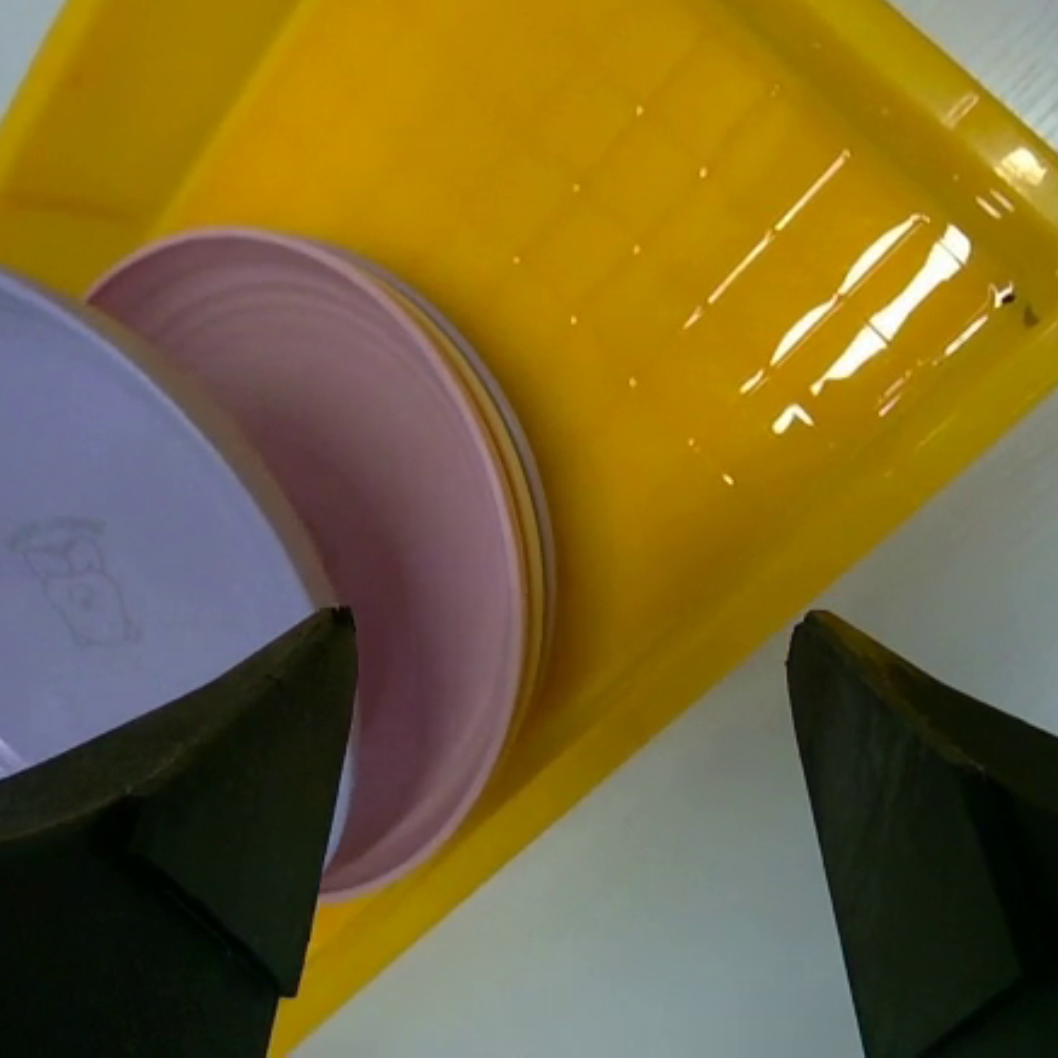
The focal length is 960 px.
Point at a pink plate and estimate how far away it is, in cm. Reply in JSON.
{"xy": [403, 502], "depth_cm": 26.8}
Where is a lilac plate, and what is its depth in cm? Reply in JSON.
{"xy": [13, 550], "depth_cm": 26.2}
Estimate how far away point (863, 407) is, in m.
0.251
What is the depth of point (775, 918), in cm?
28.2
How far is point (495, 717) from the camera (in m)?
0.245
